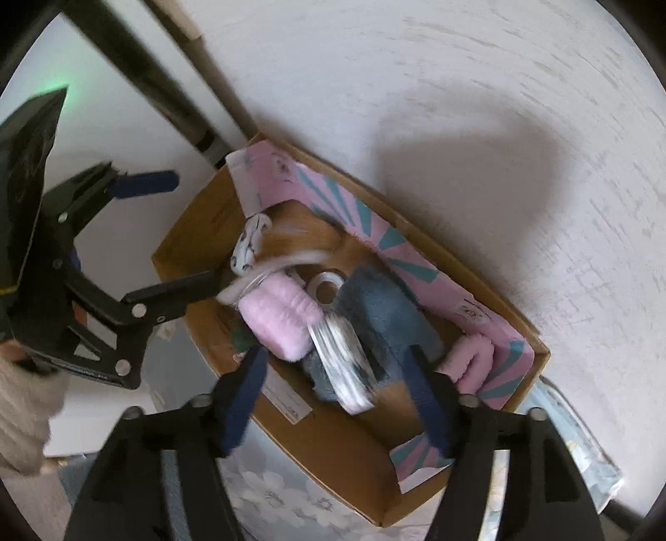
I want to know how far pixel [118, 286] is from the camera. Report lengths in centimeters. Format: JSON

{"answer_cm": 26}

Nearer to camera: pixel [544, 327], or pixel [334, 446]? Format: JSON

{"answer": "pixel [544, 327]"}

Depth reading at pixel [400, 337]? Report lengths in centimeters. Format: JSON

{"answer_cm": 20}

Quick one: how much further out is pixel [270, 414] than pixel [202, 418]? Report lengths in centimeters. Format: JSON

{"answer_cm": 10}

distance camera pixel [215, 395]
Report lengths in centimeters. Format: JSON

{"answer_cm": 8}

